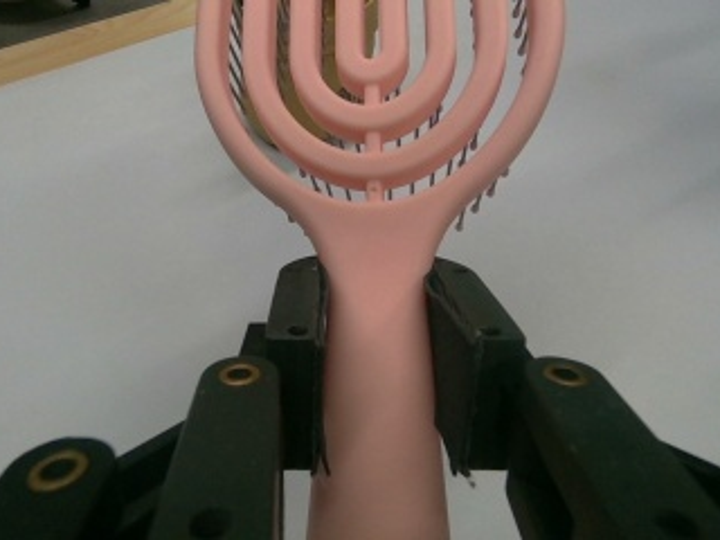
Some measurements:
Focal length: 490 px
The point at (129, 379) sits 20.9 centimetres from the camera.
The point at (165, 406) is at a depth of 20.3 centimetres.
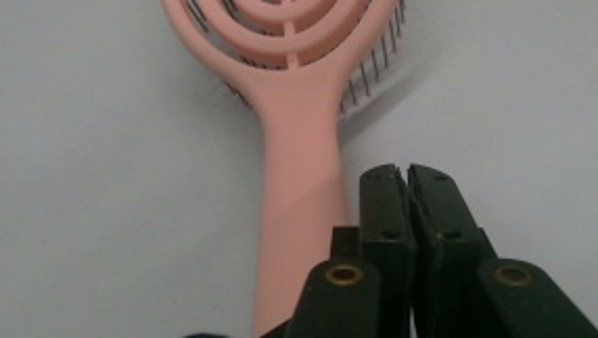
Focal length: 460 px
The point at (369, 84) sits 15.4 centimetres from the camera.
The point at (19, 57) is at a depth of 17.6 centimetres.
